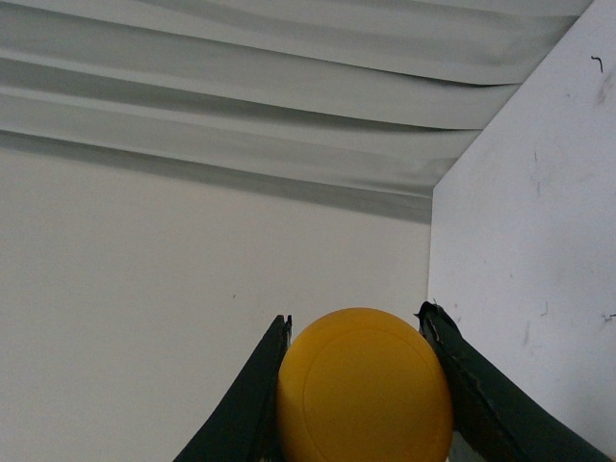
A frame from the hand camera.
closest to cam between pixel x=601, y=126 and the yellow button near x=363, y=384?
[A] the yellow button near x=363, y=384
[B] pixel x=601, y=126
A
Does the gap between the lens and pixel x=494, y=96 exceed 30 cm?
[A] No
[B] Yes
B
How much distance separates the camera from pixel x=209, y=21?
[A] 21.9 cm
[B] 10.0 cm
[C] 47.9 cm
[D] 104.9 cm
C
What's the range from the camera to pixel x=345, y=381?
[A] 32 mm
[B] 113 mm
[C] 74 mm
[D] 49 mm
C
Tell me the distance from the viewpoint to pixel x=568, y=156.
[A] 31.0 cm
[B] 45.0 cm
B
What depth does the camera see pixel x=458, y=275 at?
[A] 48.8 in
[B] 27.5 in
B
